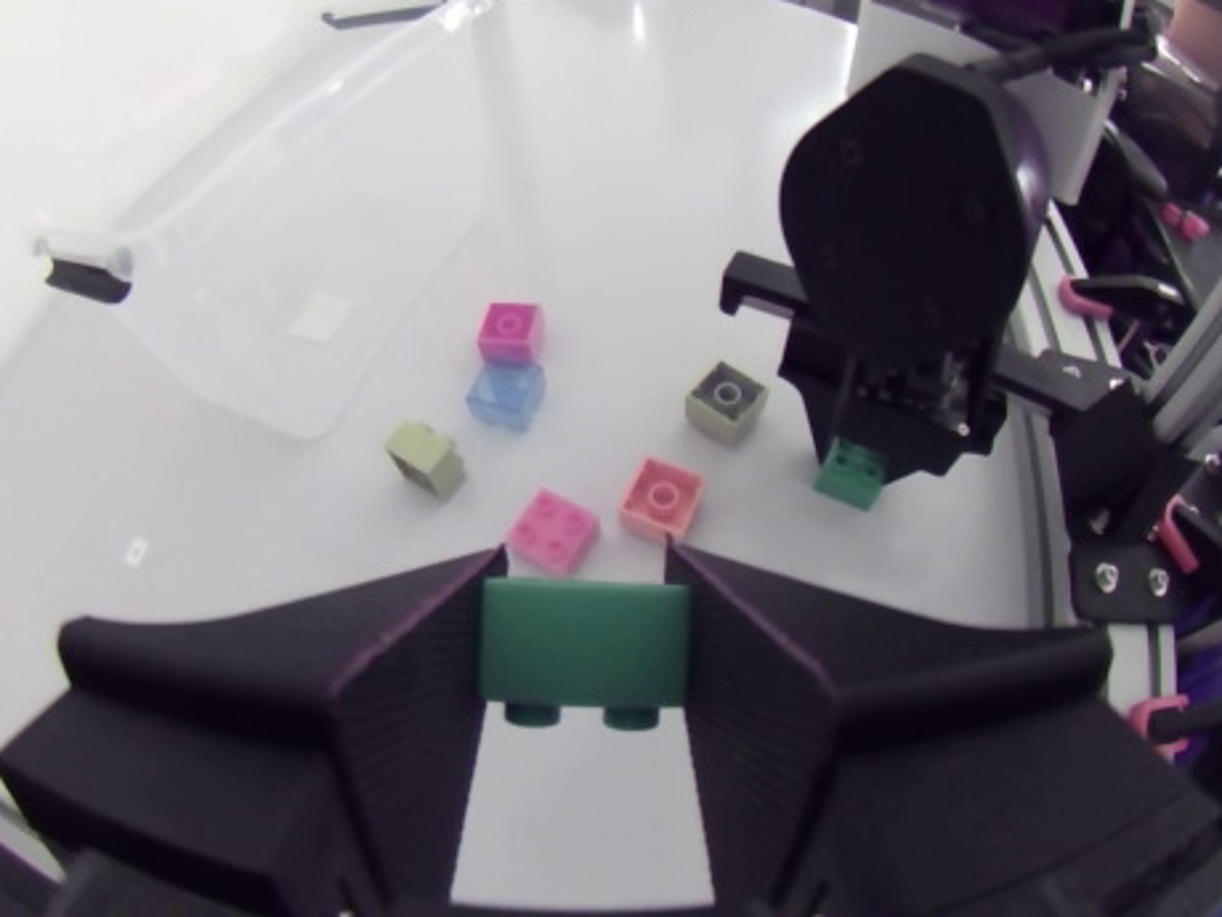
- Would light from a torch held at the blue brick at pixel (506, 397) have to travel left or right across the picture to reach the grey-olive brick at pixel (729, 400)?
- right
- Which of the blue brick at pixel (506, 397) or the bright green brick at pixel (585, 649) could the wrist camera touch with a shorter straight move?
- the bright green brick
